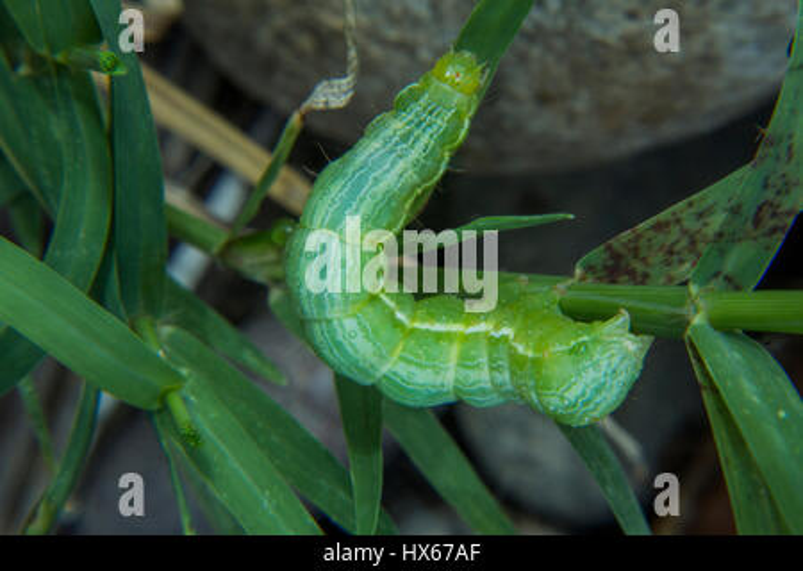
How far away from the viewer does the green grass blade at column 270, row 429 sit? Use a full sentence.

The green grass blade at column 270, row 429 has a depth from the camera of 0.066 meters.

